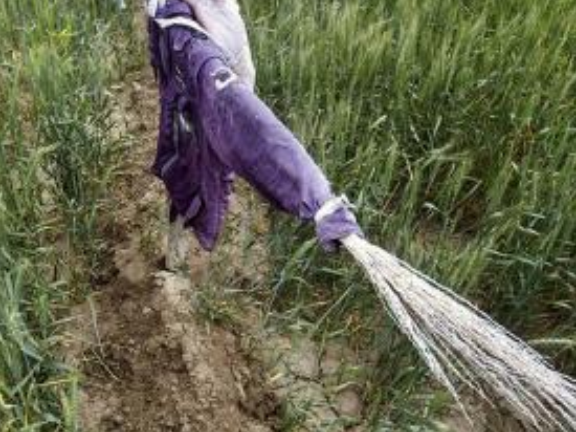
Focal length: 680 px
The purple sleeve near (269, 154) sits 143.6 centimeters from the camera.
